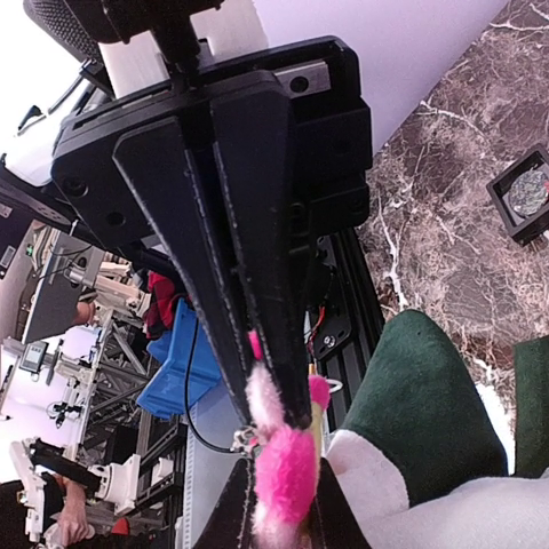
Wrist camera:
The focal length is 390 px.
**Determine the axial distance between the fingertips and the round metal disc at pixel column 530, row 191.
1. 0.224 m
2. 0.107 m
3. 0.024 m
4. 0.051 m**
1.

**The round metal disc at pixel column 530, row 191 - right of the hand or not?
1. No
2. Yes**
2.

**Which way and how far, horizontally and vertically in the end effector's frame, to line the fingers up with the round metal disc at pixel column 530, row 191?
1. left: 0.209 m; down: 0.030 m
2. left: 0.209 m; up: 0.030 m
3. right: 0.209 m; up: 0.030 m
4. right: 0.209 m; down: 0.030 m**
3.

